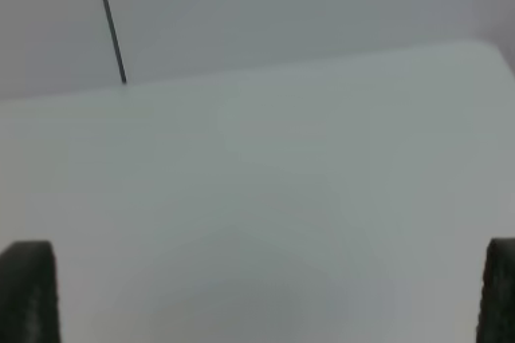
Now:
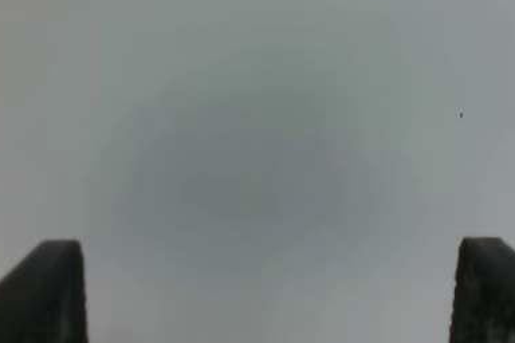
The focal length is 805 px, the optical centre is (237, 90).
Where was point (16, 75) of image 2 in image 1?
hidden
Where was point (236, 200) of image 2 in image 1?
out of view
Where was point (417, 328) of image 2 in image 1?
out of view
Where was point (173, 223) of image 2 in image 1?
out of view
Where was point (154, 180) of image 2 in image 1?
out of view
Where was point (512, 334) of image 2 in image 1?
on the gripper
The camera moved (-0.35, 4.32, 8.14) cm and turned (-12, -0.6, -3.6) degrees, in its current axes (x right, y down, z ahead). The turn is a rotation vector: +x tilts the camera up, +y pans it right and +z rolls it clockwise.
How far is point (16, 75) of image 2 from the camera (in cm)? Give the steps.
Same point in image 1: hidden, so can't triangulate
Depth ≈ 43.8 cm
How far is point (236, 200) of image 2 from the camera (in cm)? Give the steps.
Same point in image 1: out of view, so can't triangulate
Depth ≈ 37.7 cm
